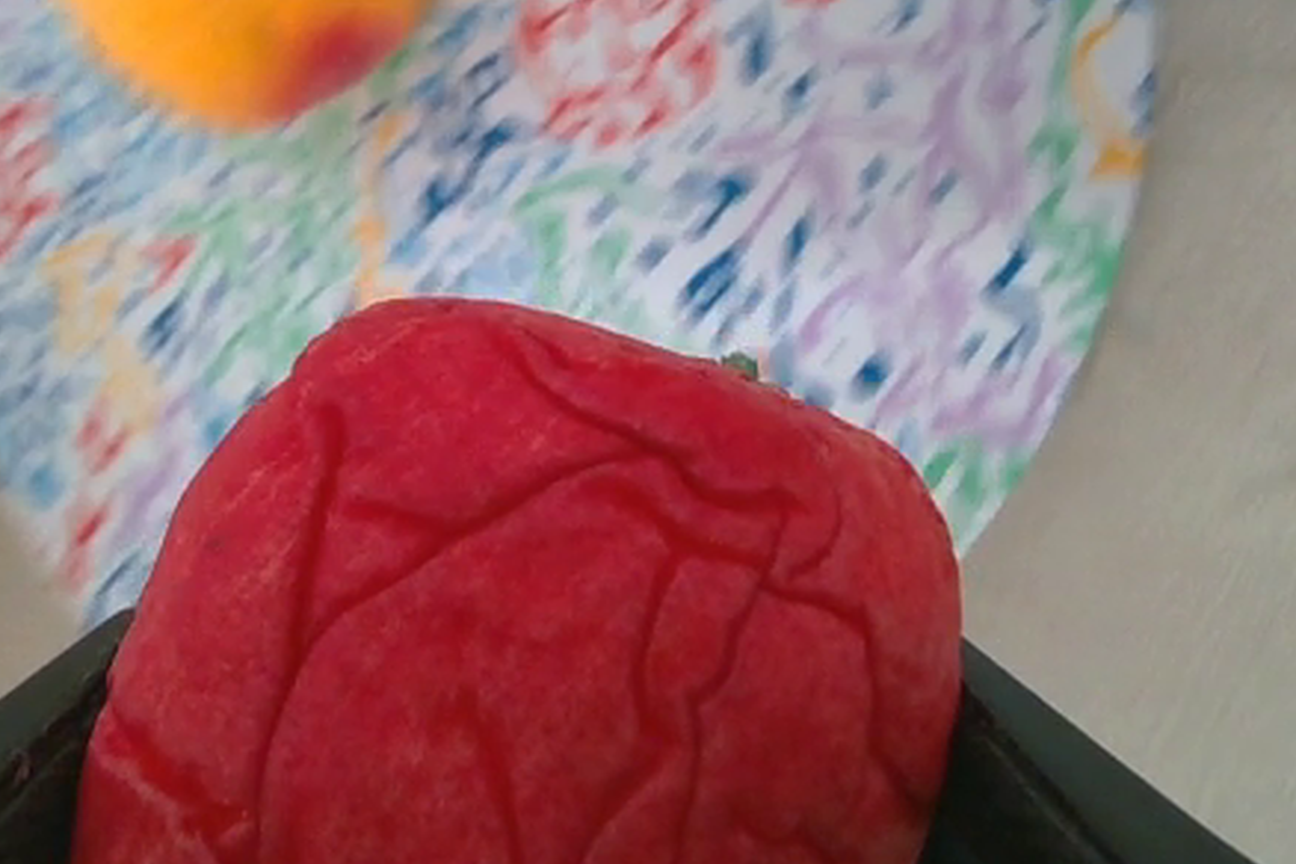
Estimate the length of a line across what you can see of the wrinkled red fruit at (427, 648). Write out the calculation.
Real size: about 5.6 cm
Edge pixels: (119, 648), (957, 648)
Size in the image = 957 - 119 = 838 px
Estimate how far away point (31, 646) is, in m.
0.268
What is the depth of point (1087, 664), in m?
0.166
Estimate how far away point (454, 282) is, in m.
0.215
